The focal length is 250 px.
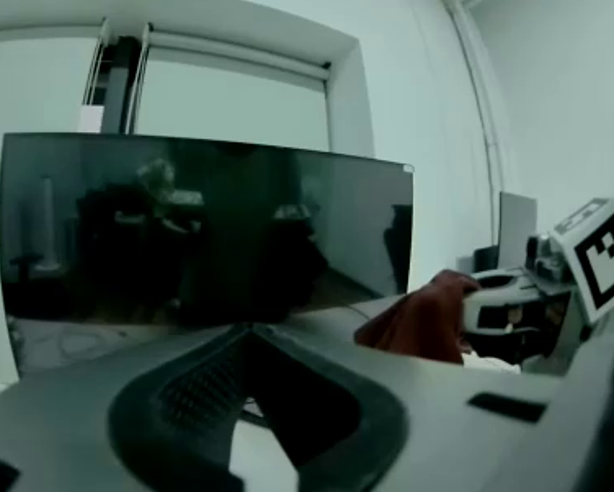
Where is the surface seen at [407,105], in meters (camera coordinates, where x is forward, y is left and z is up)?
(0.870, -0.417, 0.530)

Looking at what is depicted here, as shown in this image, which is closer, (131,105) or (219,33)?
(131,105)

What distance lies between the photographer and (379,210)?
0.404 m

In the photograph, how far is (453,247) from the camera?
1.089m

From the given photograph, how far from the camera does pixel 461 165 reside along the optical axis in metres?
1.139

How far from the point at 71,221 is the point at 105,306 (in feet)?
0.346

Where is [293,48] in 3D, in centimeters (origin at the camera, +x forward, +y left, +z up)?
(73.6, 1.9, 71.9)

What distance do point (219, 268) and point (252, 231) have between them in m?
0.061

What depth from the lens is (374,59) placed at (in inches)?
30.17

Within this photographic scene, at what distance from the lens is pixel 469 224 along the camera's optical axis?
1.188 m

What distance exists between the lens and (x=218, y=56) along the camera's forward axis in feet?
2.141

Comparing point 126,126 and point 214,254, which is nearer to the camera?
point 214,254

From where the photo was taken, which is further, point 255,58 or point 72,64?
point 255,58

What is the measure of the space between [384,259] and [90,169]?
440mm

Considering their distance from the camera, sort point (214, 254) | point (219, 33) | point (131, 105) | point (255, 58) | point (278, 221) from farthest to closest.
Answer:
point (255, 58)
point (219, 33)
point (131, 105)
point (278, 221)
point (214, 254)

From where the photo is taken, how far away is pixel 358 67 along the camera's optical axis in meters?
0.750

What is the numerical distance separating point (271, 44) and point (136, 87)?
1.651 feet

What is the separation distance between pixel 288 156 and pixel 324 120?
0.706m

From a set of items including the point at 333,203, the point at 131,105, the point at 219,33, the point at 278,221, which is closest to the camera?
the point at 278,221

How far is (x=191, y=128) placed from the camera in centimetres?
63.6

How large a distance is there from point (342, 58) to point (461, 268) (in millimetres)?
1066

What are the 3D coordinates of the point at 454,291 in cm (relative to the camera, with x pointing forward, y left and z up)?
(20.8, -12.7, -4.1)

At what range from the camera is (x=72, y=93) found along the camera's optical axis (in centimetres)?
39.8
